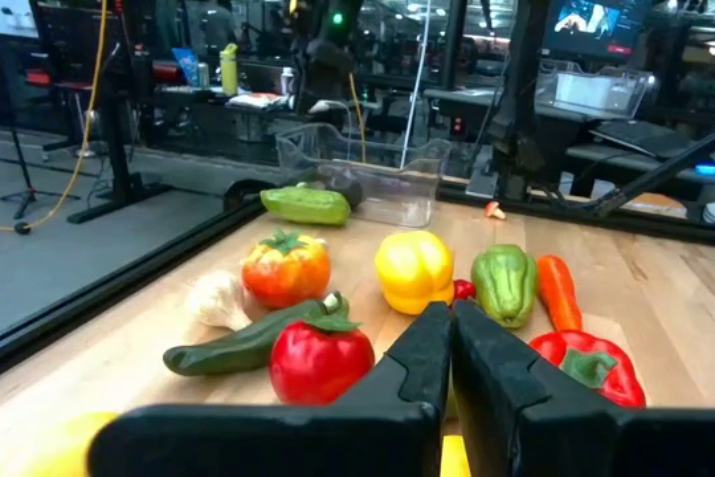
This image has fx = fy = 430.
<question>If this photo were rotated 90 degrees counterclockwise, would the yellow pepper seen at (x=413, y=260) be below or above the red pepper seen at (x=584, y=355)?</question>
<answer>below</answer>
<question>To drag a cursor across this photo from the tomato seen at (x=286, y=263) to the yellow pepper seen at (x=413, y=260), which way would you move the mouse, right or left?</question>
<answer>right</answer>
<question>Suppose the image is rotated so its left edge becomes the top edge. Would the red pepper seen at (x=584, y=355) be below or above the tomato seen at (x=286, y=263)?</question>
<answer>below</answer>
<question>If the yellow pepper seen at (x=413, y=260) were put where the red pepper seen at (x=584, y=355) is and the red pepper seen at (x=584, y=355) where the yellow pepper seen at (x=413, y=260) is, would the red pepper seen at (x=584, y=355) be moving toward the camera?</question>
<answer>no</answer>
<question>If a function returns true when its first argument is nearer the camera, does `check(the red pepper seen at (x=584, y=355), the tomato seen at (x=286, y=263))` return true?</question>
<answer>yes</answer>
